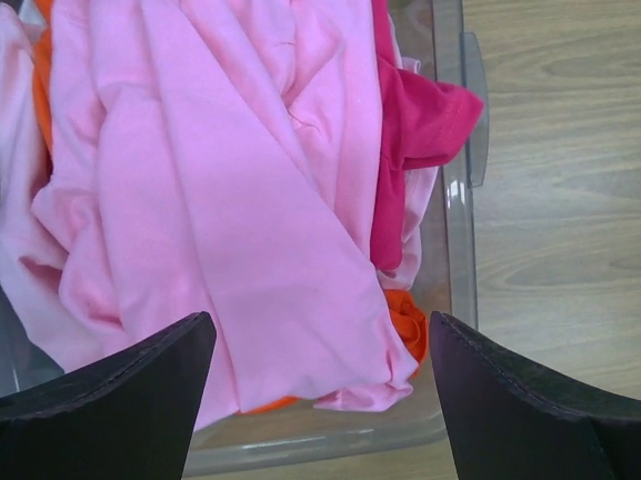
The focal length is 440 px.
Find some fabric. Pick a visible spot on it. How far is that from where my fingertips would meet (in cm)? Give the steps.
Where the fingertips would meet: pixel (320, 320), depth ~ 14.9 cm
Fabric: pixel (162, 121), depth ~ 22.3 cm
Ahead = object depth - fingertip depth = 22.3 - 14.9 = 7.4 cm
Right of the fingertips ~ -8.5 cm
Down from the fingertips ~ -9.4 cm
Total distance = sqrt(ahead**2 + right**2 + down**2) = sqrt(7.4**2 + (-8.5)**2 + (-9.4)**2) = 14.7 cm
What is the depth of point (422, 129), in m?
0.250
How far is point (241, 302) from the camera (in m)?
0.237
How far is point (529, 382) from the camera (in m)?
0.083
